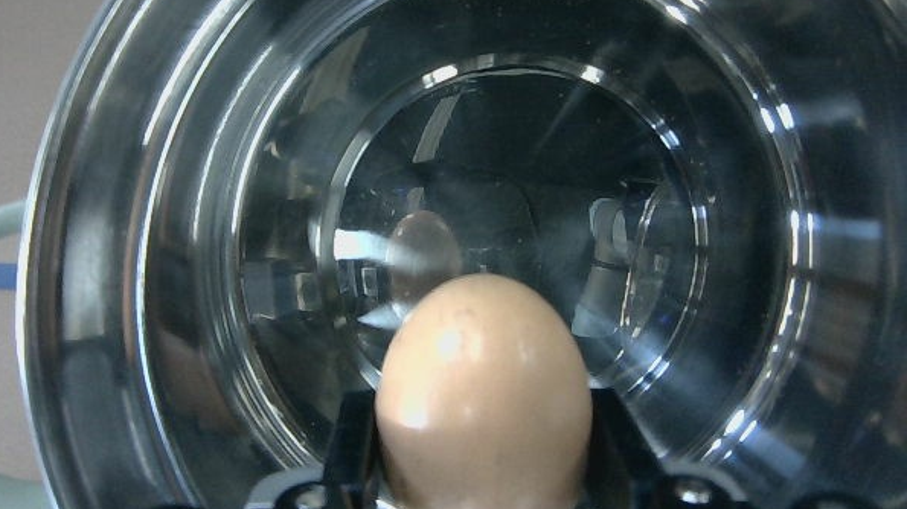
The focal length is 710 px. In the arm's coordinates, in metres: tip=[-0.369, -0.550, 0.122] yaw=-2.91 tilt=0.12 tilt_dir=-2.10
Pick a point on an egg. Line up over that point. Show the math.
Egg: pixel (482, 396)
Where the gripper would land: (477, 430)
Error right in the picture ≈ -0.004 m
Error up in the picture ≈ 0.018 m
Picture right, in the arm's axes = (cos(yaw), sin(yaw)) = (cos(-2.91), sin(-2.91)) = (-0.973, -0.230)
Picture up, in the arm's axes = (-sin(yaw), cos(yaw)) = (0.230, -0.973)
Move = error right * picture right + error up * picture up = -0.004 * (-0.973, -0.230) + 0.018 * (0.230, -0.973) = (0.008, -0.017) m
Goal = tip + move = (-0.369, -0.550) + (0.008, -0.017) = (-0.361, -0.567) m
Distance to move = sqrt(0.008^2 + (-0.017)^2) = 0.019 m
Lined up to begin with (within 0.02 m)? 0.019 < 0.02, so yes
